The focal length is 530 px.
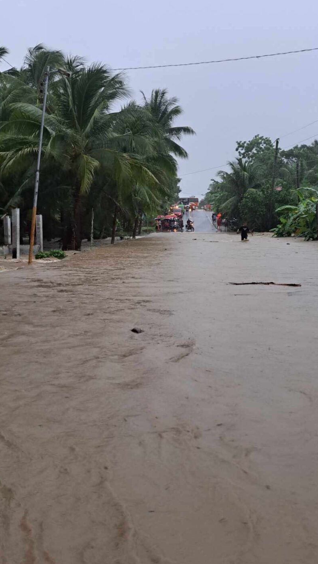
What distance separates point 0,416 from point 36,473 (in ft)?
2.56

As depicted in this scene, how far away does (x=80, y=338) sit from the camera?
509cm

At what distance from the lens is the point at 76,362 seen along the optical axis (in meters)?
4.28

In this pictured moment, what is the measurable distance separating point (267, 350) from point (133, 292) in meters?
4.16

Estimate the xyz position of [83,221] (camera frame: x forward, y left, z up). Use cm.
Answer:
(2676, 380, 309)

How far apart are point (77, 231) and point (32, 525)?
1967 centimetres

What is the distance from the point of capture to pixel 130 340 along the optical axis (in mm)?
4999

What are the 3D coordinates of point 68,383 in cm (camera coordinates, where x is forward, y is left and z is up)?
(376, 63, -71)

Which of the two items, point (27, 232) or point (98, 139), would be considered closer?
point (98, 139)

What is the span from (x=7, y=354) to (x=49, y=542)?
8.87 ft

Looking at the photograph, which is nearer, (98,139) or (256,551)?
(256,551)

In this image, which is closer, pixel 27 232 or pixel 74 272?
pixel 74 272

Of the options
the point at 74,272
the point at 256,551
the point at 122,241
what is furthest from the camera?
the point at 122,241

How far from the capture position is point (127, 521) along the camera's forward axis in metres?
2.14

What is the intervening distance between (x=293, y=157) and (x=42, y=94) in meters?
51.5

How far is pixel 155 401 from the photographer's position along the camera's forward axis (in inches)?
134

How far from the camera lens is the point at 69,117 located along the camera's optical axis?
20138mm

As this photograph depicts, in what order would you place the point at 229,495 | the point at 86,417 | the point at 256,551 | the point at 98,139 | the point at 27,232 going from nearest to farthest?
the point at 256,551 < the point at 229,495 < the point at 86,417 < the point at 98,139 < the point at 27,232

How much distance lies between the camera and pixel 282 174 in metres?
53.3

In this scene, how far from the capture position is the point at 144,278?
1048 cm

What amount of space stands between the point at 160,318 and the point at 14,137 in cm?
1599

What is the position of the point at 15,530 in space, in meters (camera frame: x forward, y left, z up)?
(2.09, 0.55, -0.95)

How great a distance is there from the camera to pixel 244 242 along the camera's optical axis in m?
26.9
